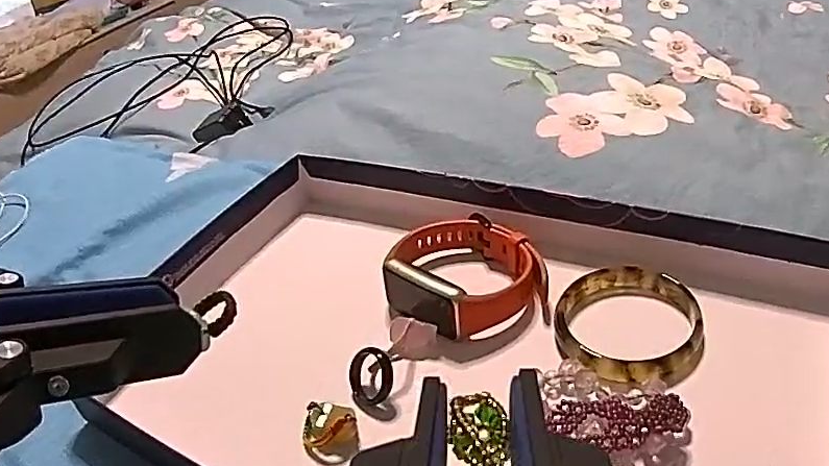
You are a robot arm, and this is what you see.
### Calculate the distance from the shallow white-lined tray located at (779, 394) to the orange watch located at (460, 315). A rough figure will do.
About 13 centimetres

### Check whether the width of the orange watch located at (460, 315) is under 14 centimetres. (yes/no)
Yes

